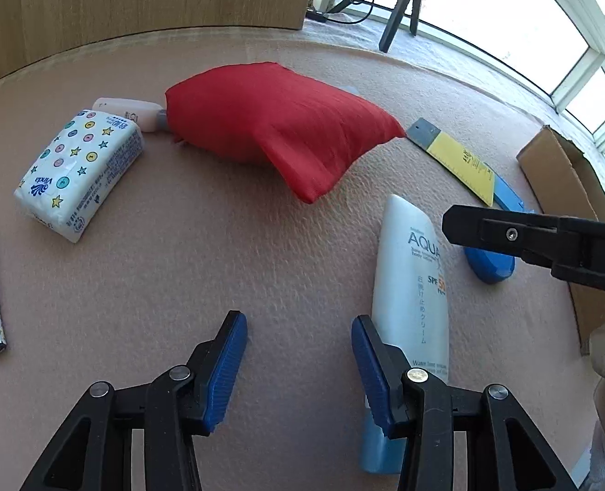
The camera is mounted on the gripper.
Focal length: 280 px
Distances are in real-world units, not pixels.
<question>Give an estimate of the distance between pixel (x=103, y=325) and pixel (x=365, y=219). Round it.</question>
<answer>around 16 cm</answer>
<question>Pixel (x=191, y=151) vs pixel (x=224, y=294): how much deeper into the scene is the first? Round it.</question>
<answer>around 3 cm</answer>
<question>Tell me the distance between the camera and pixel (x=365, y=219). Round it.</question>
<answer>around 17 cm</answer>
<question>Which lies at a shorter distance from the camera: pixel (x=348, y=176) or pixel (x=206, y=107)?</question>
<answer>pixel (x=206, y=107)</answer>
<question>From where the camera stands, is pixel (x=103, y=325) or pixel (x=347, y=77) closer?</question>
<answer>pixel (x=103, y=325)</answer>
